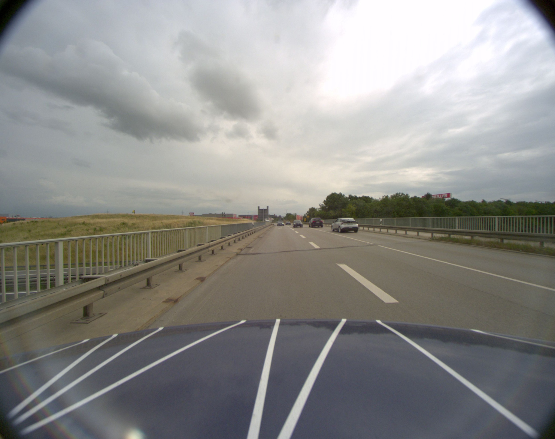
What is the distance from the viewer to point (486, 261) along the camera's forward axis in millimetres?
6782

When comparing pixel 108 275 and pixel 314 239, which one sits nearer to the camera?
pixel 108 275

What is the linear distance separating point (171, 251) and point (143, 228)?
66.6 metres

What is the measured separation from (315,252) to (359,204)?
6058cm

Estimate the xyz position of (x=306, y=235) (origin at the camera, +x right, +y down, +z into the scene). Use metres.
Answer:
(2.65, 1.28, 18.35)

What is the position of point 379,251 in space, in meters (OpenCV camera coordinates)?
(4.69, 1.40, 9.05)

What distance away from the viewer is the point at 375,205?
67537 millimetres

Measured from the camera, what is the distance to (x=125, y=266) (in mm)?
4668

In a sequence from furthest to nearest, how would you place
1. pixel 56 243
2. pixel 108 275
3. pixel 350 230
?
pixel 56 243 > pixel 350 230 > pixel 108 275

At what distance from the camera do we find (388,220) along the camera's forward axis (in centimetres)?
2276

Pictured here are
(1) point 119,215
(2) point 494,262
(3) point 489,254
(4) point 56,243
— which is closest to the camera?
(2) point 494,262

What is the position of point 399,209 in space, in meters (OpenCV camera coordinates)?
(44.02, -4.42, 71.18)

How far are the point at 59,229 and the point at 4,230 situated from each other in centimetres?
1590

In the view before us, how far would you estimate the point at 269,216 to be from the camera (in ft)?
219

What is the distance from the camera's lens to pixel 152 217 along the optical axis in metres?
74.2

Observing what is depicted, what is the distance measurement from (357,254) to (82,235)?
69.8m

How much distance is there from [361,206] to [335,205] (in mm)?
14579

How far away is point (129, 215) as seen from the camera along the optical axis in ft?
248

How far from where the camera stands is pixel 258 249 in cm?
1071

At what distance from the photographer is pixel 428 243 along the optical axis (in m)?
11.2

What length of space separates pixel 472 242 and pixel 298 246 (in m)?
8.62

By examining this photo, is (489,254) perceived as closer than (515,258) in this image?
No
